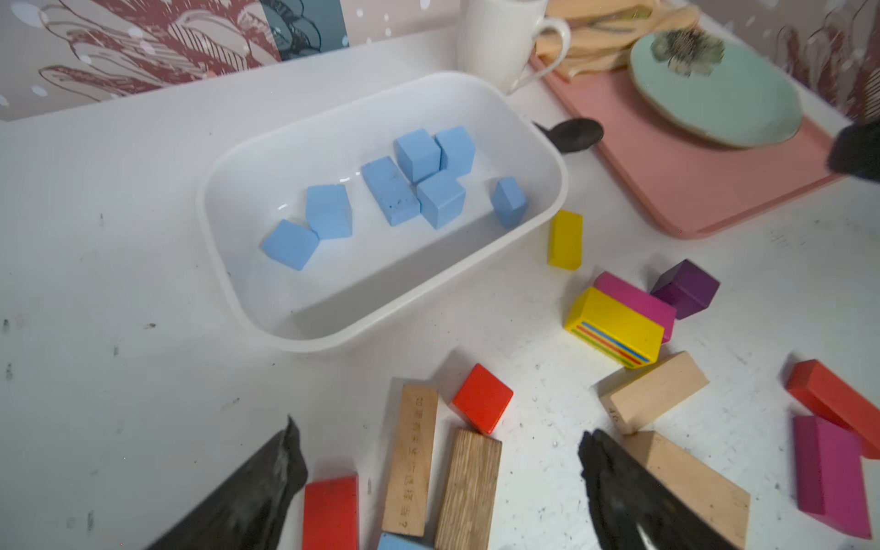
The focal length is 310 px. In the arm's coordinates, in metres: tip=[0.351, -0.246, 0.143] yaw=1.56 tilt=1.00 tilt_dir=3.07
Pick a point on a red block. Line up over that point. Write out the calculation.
Red block: at (484, 396)
Going straight down, the gripper lands at: (422, 453)
Error right in the picture ~ 0.038 m
Error up in the picture ~ 0.029 m
Picture right, in the arm's axes = (cos(yaw), sin(yaw)) = (cos(1.56), sin(1.56)) = (0.011, 1.000)
Picture up, in the arm's axes = (-sin(yaw), cos(yaw)) = (-1.000, 0.011)
Move = error right * picture right + error up * picture up = 0.038 * (0.011, 1.000) + 0.029 * (-1.000, 0.011) = (-0.029, 0.038) m
Target = tip + move = (0.351, -0.246) + (-0.029, 0.038) = (0.322, -0.208) m
Length of the move = sqrt((-0.029)**2 + 0.038**2) = 0.048 m
Lined up already (within 0.02 m)? 0.048 >= 0.02, so no
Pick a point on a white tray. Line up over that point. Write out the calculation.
White tray: at (307, 310)
Going straight down, the gripper lands at: (422, 453)
Error right in the picture ~ -0.090 m
Error up in the picture ~ 0.090 m
Picture right, in the arm's axes = (cos(yaw), sin(yaw)) = (cos(1.56), sin(1.56)) = (0.011, 1.000)
Picture up, in the arm's axes = (-sin(yaw), cos(yaw)) = (-1.000, 0.011)
Move = error right * picture right + error up * picture up = -0.090 * (0.011, 1.000) + 0.090 * (-1.000, 0.011) = (-0.091, -0.089) m
Target = tip + move = (0.351, -0.246) + (-0.091, -0.089) = (0.260, -0.335) m
Length of the move = sqrt((-0.091)**2 + (-0.089)**2) = 0.127 m
Lined up already (within 0.02 m)? 0.127 >= 0.02, so no
